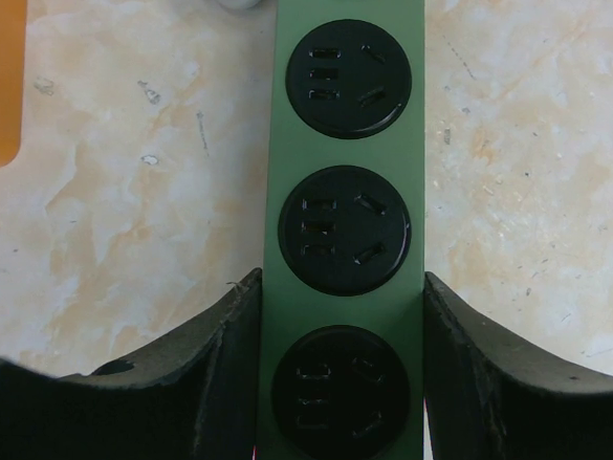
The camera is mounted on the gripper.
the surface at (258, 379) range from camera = 13 cm
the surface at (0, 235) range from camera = 18 cm
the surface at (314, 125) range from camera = 13 cm
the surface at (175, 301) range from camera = 18 cm
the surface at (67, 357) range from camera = 18 cm
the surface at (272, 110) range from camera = 13 cm
